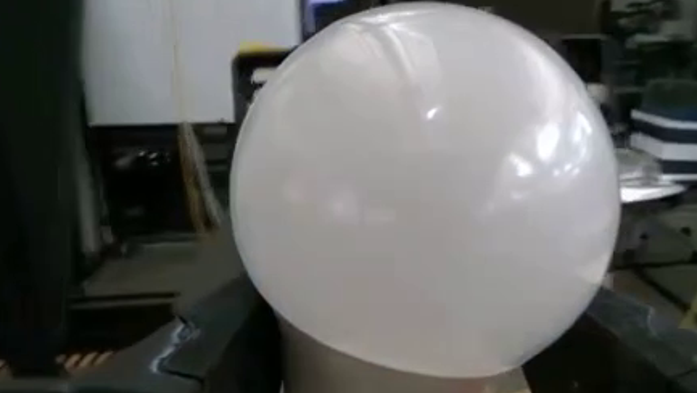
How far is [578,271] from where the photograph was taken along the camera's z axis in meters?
0.063

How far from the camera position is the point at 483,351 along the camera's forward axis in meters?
0.065

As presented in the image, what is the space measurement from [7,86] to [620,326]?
3109mm

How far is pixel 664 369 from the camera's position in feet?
0.195

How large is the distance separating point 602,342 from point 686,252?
150.83 inches

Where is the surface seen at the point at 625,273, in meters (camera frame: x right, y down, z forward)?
(1.663, 0.459, 3.111)

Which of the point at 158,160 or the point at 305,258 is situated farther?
the point at 158,160

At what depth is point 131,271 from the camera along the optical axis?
10.552 ft

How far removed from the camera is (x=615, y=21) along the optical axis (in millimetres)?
3818

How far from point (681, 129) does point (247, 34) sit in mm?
2156

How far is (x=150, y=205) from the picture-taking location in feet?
11.110

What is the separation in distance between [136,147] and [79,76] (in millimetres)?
598

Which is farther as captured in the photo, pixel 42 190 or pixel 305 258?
pixel 42 190

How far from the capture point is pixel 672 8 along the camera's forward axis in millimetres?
3803

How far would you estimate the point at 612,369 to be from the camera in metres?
0.069

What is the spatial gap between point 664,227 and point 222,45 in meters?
3.033

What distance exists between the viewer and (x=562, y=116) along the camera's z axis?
0.208 ft

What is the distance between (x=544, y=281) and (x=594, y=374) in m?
0.021

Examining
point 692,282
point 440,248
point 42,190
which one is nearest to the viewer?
point 440,248

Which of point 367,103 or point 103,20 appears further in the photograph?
point 103,20

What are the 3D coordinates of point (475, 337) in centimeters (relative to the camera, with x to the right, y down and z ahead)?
(1.6, 1.7, 6.4)

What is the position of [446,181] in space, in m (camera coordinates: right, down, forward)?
(0.012, -0.002, 0.061)

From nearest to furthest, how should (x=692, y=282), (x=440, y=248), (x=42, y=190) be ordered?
(x=440, y=248), (x=42, y=190), (x=692, y=282)
